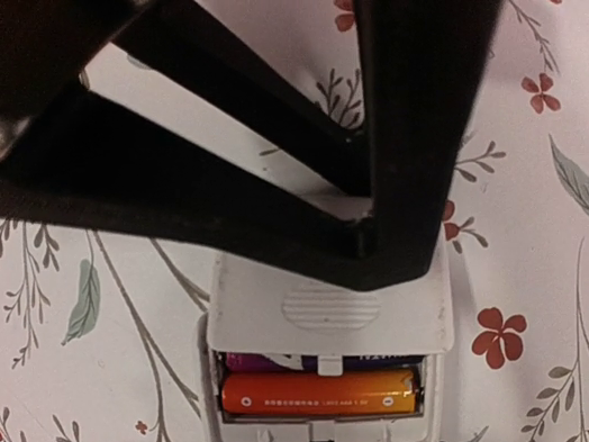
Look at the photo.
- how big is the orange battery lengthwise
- Best guess, 4.1cm.
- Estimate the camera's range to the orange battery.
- It's roughly 7.7cm from the lens.
